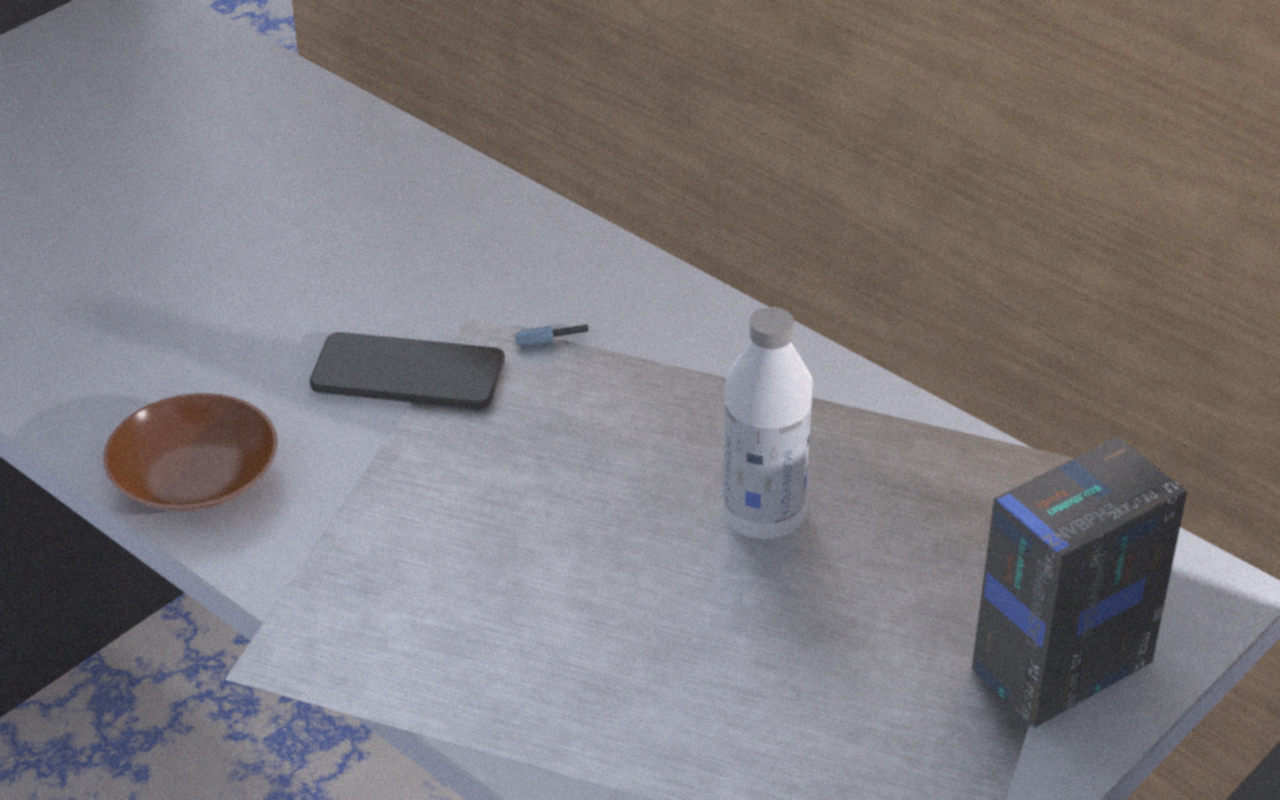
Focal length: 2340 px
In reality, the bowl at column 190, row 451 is 0.4 feet wide.
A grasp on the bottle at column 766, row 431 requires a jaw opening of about 0.2 feet.
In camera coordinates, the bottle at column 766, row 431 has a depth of 5.3 feet.
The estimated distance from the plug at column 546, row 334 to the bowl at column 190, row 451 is 1.0 feet.
